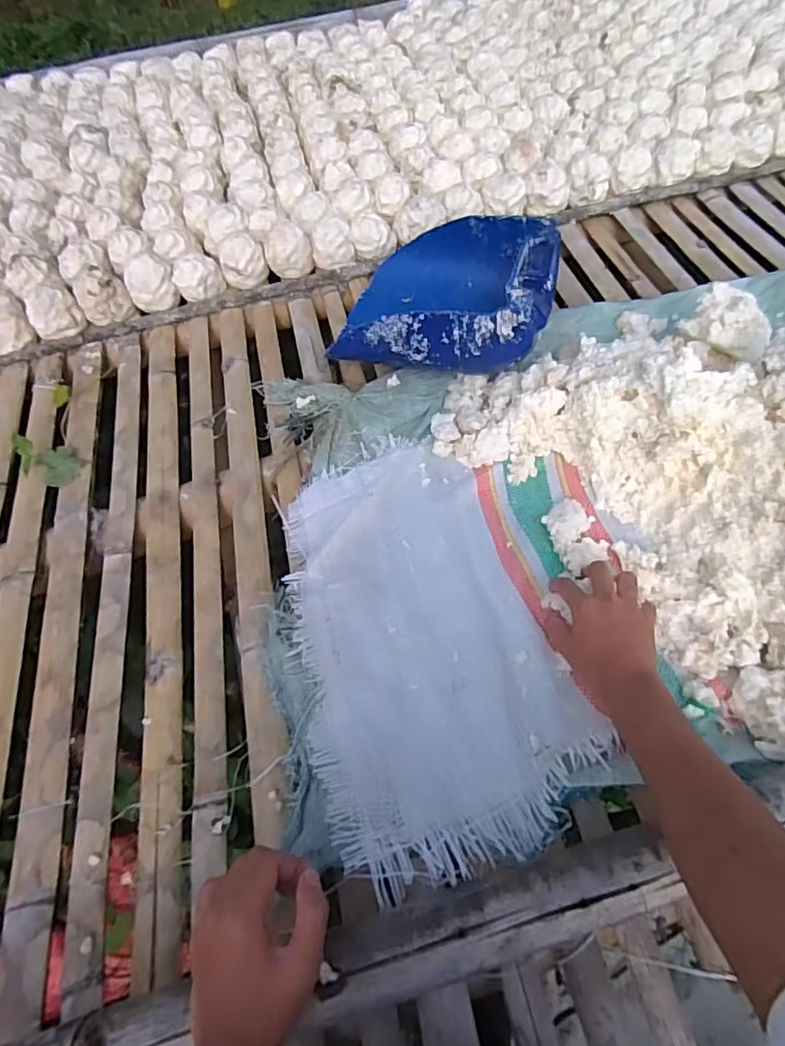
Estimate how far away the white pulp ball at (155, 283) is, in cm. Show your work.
Endpoints: (139, 254), (160, 312)
True size ≈ 11.2 cm
Apparent size = √((160 − 139)² + (312 − 254)²) = 62 px
Focal length ≈ 570 px
Distance from the camera = focal length × true size ÷ apparent size = 570 × 11.2 ÷ 62 = 103.0 cm
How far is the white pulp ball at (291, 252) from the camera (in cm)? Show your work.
Endpoints: (285, 217), (285, 280)
True size ≈ 11.7 cm
Apparent size = 280 − 217 = 63 px
Distance from the camera = focal length × true size ÷ apparent size = 570 × 11.7 ÷ 63 = 105.9 cm
